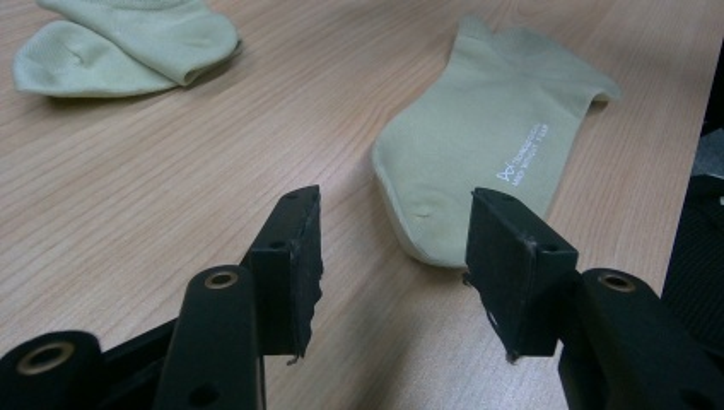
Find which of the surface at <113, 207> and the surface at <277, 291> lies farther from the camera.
the surface at <113, 207>
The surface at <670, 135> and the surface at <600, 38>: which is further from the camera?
the surface at <600, 38>
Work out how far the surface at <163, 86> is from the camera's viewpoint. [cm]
about 17.5 cm
